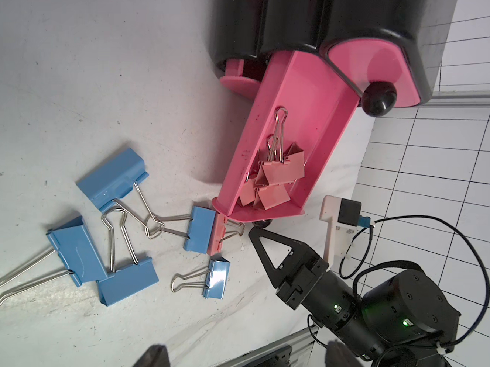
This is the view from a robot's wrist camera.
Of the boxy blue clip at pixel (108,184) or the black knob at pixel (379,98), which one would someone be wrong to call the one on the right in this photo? the boxy blue clip
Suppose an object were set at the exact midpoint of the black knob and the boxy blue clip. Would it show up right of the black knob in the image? no
